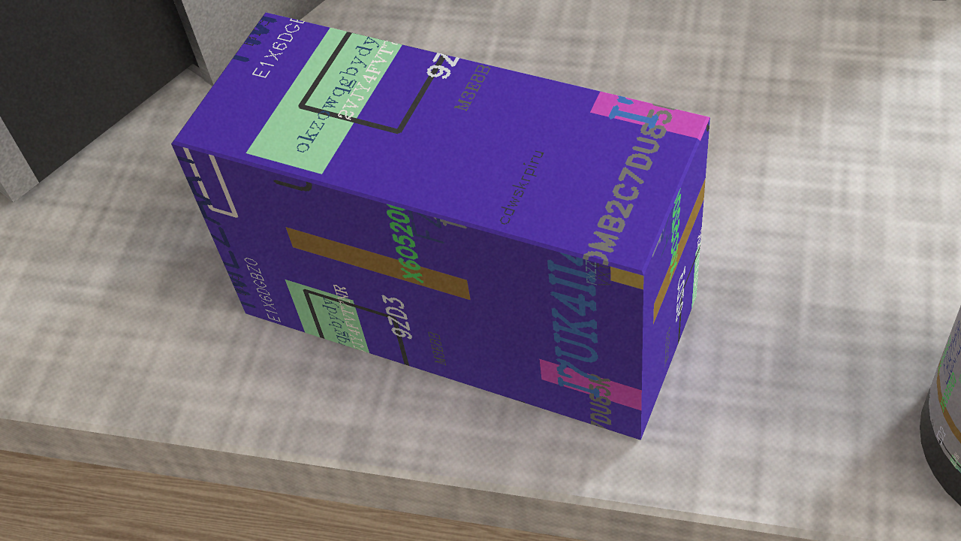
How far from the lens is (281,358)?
426 millimetres

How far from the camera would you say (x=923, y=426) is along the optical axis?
0.38 metres

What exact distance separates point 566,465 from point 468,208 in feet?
0.32

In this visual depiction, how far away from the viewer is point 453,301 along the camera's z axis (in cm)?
37.3

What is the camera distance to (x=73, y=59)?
18.03 inches

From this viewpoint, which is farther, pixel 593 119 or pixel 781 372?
pixel 781 372

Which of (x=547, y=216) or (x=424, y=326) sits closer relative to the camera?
(x=547, y=216)

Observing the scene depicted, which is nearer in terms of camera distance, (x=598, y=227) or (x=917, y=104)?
(x=598, y=227)

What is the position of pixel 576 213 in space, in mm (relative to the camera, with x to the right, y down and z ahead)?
(26, -15, 336)

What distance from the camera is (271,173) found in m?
0.36

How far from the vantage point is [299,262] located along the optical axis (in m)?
0.39

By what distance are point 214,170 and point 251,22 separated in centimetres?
15.2

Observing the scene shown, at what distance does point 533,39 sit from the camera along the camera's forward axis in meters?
0.50

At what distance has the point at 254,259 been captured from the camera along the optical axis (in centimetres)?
40.2

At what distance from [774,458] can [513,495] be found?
81mm

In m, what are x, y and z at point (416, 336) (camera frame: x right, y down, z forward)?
(-0.020, 0.021, 0.400)

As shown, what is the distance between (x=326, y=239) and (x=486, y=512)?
4.11 inches

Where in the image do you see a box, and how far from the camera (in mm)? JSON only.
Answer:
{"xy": [454, 215], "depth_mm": 339}
